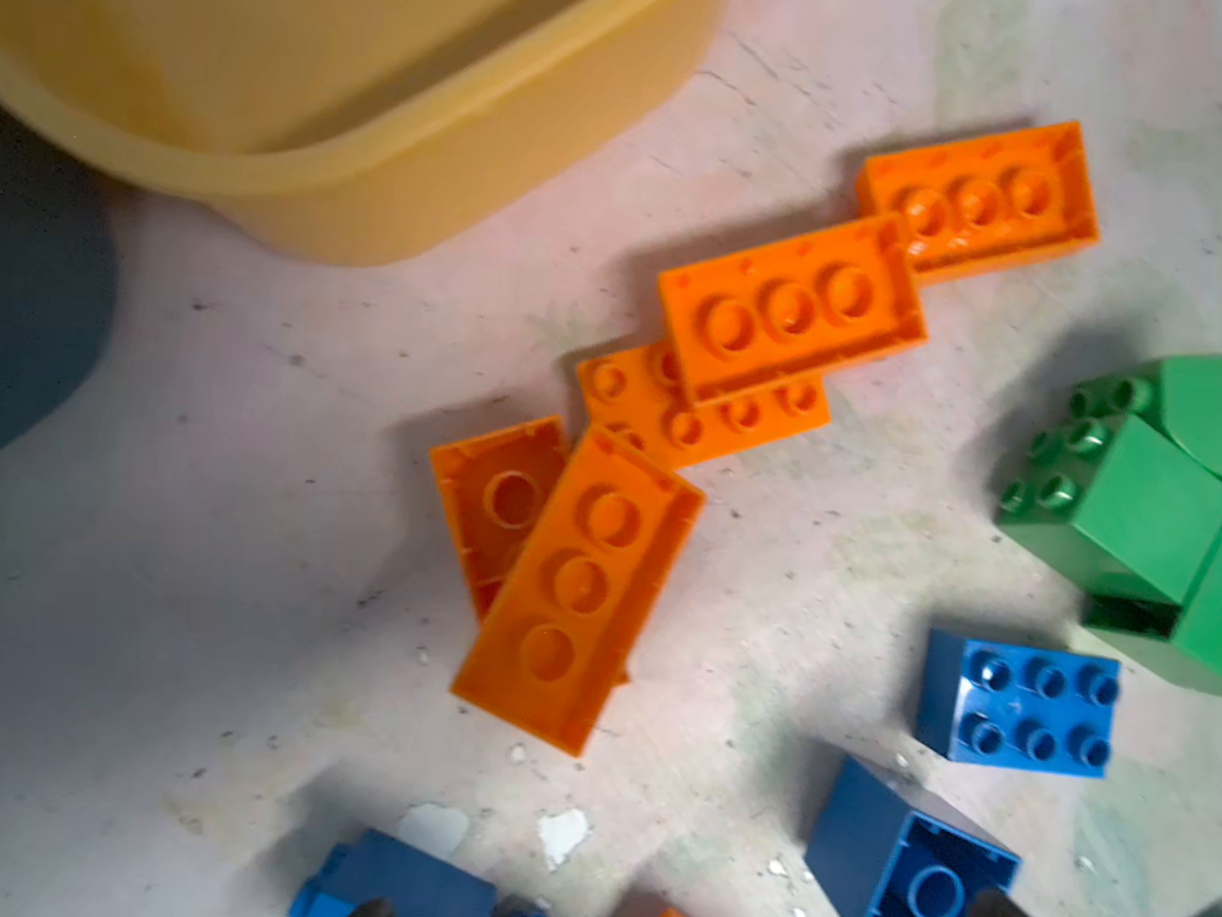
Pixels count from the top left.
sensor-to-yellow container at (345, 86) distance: 15.9 centimetres
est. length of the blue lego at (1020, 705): 5.2 centimetres
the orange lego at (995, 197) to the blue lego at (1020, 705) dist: 12.9 centimetres
